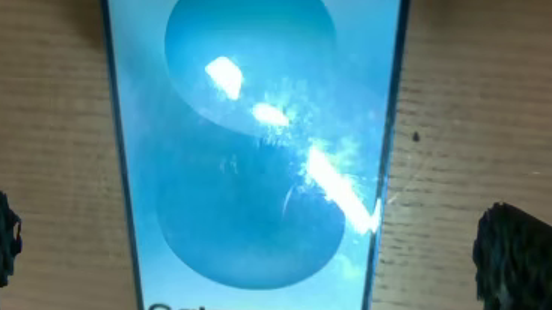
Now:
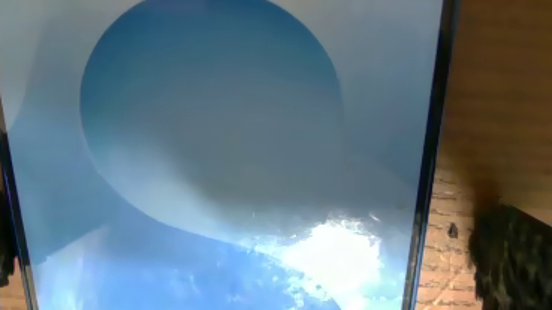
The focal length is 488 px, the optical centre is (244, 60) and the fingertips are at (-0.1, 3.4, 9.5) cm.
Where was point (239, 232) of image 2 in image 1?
[266, 130]
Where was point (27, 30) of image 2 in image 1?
out of view
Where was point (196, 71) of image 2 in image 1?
[241, 19]
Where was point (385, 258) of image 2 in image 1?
[365, 150]
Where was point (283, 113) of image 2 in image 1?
[296, 48]
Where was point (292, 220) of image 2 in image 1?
[301, 122]
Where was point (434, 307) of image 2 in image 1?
[403, 193]
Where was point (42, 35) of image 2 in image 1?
out of view
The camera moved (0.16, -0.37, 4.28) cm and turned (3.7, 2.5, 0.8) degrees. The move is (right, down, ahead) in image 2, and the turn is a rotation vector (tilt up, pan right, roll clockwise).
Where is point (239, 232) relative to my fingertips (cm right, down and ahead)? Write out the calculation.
Match in image 1: (266, 130)
Lens distortion: small
Corrected for the turn = (266, 130) rotated by (-3.7, -2.5, -0.8) degrees = (246, 162)
Disparity in y = 162 − 232 = -70 px
Pixels from centre = 162 − 60 = 102 px
Depth = (focal length × move down − pixels from centre × move ahead) ÷ disparity = (488 × (-0.37) − 102 × 4.28) ÷ (-70) = (-180.56 − 436.56) ÷ (-70) = -617.12 ÷ (-70) = 8.8 cm
Right of the camera = (x − centre x) × depth ÷ focal length = (239 − 244) × 8.8 ÷ 488 = -0.1 cm
Down from the camera = (y − centre y) × depth ÷ focal length = (232 − 60) × 8.8 ÷ 488 = 3.1 cm
Offset = (right, down, depth) − fingertips = (-0.1, 3.1, 8.8) − (-0.1, 3.4, 9.5) = (0.0, -0.3, -0.7) cm
Would closing now pinch that exact spot? yes
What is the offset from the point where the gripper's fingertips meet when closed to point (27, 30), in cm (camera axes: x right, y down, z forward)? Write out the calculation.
Match in image 1: out of view, so can't triangulate
Estimated depth ≈ 7.7 cm
Right of the camera = (x − centre x) × depth ÷ focal length = (27 − 244) × 7.7 ÷ 488 = -3.4 cm
Down from the camera = (y − centre y) × depth ÷ focal length = (30 − 60) × 7.7 ÷ 488 = -0.5 cm
Offset = (right, down, depth) − fingertips = (-3.4, -0.5, 7.7) − (-0.1, 3.4, 9.5) = (-3.3, -3.9, -1.8) cm
Would closing now pinch that exact spot? no
